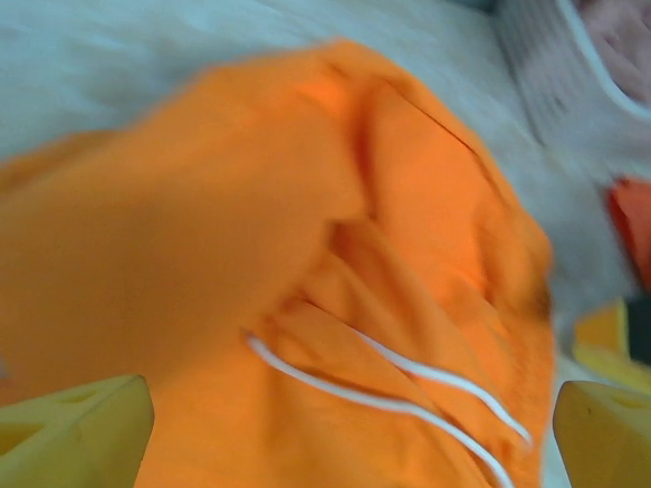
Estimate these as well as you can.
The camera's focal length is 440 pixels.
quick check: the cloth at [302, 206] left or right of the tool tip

left

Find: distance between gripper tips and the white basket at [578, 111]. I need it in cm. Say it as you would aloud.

forty-one centimetres

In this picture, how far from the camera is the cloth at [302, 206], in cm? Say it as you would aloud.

twenty-five centimetres

